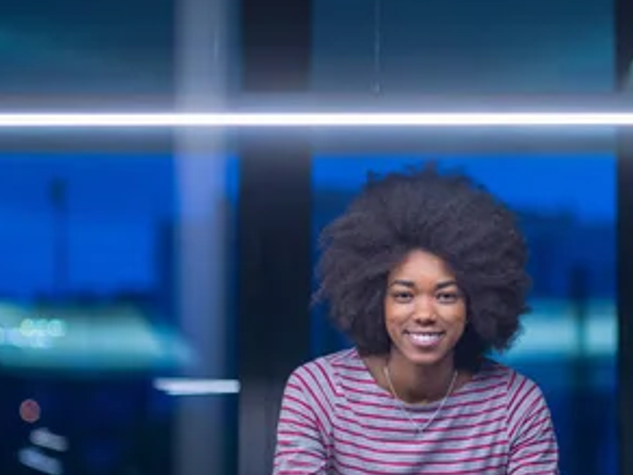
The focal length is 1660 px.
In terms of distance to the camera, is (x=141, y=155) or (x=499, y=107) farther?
(x=141, y=155)

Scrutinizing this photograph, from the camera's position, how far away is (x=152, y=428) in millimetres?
4949

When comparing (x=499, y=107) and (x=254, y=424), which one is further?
(x=254, y=424)

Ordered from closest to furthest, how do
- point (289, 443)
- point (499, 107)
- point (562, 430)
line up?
1. point (289, 443)
2. point (499, 107)
3. point (562, 430)

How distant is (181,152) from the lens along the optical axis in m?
5.00

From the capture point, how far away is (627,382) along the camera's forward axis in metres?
4.80

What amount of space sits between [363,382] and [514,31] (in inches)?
85.3

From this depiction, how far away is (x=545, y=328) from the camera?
15.9 ft

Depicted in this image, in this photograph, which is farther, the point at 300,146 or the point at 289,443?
the point at 300,146

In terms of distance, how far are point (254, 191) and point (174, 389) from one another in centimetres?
63

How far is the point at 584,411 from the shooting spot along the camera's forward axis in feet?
15.8

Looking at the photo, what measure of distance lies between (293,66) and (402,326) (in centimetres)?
201

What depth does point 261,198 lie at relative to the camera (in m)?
4.90

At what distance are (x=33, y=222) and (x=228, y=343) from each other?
0.70 m

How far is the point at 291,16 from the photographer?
16.3 ft

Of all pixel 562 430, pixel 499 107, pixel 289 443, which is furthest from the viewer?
pixel 562 430

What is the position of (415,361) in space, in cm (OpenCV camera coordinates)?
(18, 22, 300)

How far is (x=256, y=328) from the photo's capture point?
486 cm

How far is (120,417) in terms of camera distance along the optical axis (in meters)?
4.96

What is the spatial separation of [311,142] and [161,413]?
0.91m

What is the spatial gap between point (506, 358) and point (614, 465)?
446 mm

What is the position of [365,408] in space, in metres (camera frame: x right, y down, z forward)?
(0.09, 0.31, 3.00)

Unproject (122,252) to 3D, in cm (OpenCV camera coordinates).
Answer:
(-58, 5, 501)
